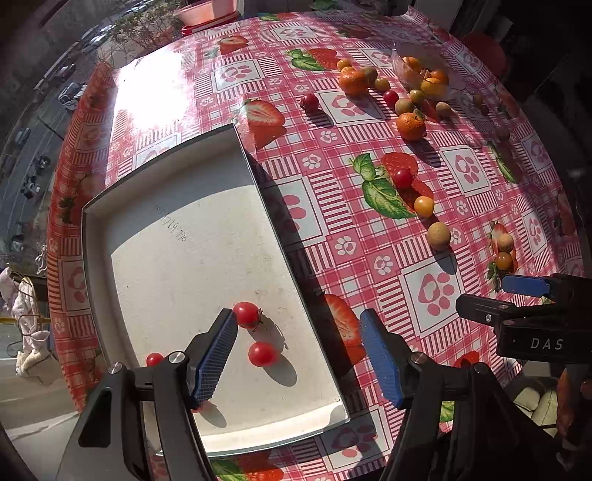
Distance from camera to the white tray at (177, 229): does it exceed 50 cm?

No

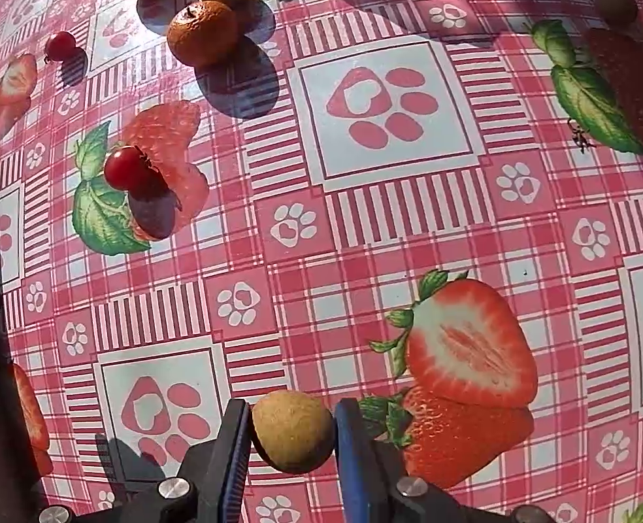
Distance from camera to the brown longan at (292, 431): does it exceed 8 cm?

Yes

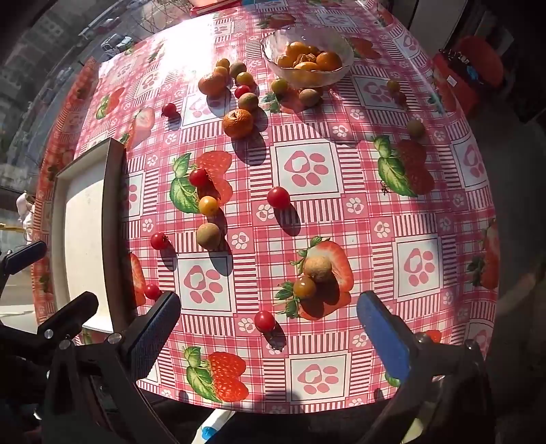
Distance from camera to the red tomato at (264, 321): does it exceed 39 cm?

No

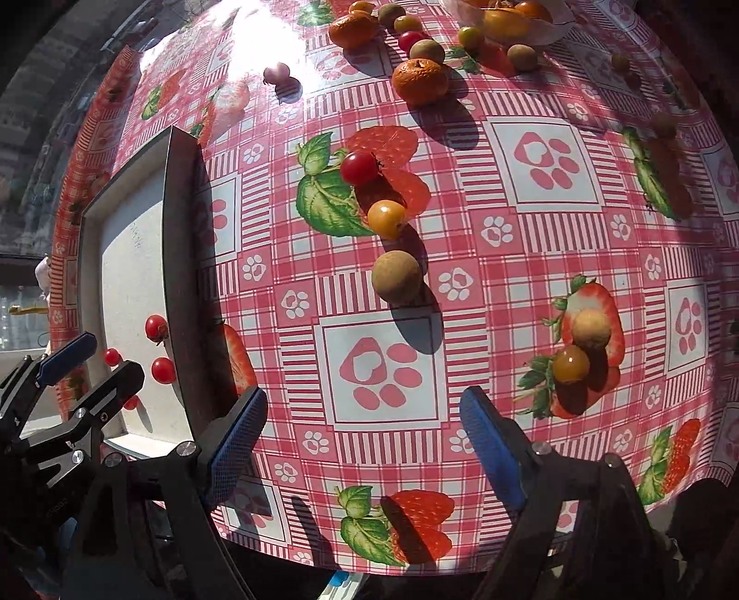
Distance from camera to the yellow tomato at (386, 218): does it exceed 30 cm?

No

